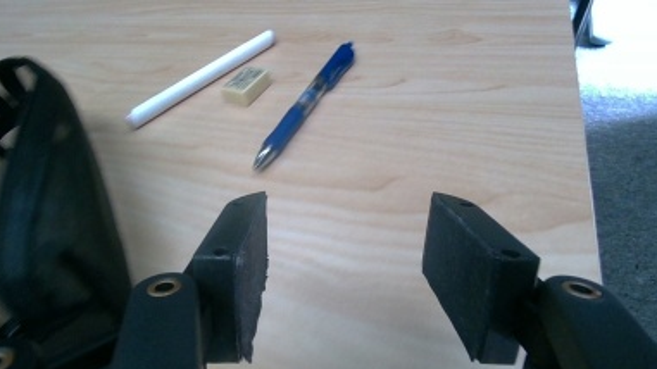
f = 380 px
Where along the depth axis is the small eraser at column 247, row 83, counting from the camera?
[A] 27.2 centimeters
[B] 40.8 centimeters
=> [A] 27.2 centimeters
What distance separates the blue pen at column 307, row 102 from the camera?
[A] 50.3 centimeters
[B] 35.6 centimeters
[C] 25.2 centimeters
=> [C] 25.2 centimeters
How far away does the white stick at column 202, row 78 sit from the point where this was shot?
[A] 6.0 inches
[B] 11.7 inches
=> [B] 11.7 inches
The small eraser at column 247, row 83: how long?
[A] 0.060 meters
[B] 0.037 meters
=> [B] 0.037 meters
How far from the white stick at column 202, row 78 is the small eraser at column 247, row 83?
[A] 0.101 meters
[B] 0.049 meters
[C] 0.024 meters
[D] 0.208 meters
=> [B] 0.049 meters
